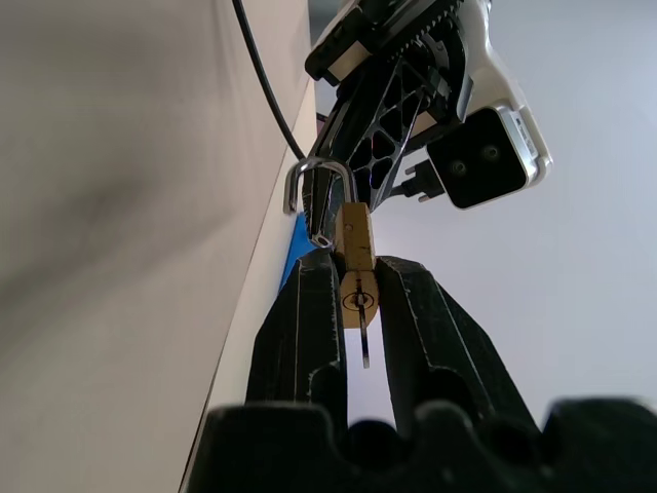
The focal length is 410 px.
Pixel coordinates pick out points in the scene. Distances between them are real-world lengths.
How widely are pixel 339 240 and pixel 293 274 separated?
2.3 centimetres

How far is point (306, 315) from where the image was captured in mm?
70

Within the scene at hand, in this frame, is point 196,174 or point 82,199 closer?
point 82,199

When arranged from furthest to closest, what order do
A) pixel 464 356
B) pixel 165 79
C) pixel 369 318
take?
pixel 165 79 → pixel 369 318 → pixel 464 356

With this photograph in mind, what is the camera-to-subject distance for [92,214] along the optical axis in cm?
15.3

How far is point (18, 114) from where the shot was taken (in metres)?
0.117

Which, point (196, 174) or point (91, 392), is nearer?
point (91, 392)

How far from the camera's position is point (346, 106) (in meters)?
0.128

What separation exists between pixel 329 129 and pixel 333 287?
6.4 centimetres

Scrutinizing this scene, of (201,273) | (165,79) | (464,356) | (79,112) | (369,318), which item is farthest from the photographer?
(201,273)

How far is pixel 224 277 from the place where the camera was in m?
0.291

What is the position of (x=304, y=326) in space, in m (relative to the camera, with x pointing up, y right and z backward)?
(-0.013, -0.003, -0.068)

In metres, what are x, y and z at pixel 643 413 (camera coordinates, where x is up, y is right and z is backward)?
(-0.022, 0.041, -0.052)

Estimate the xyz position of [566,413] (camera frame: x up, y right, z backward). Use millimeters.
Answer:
(-22, 32, -52)

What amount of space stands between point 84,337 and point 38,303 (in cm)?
2.8

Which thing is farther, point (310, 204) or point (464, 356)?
point (310, 204)

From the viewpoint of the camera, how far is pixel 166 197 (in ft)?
0.650

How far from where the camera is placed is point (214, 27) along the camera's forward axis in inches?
8.98

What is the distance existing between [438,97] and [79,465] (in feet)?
0.652

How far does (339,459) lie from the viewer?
0.169 feet

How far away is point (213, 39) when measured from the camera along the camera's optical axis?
22.8 centimetres
